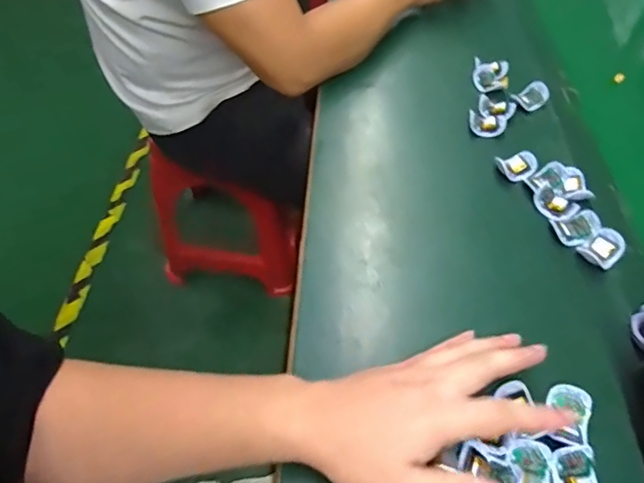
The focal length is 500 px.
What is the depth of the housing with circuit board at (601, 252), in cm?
48.3
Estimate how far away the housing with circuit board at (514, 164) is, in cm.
55.8
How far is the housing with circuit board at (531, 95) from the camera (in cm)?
63.6
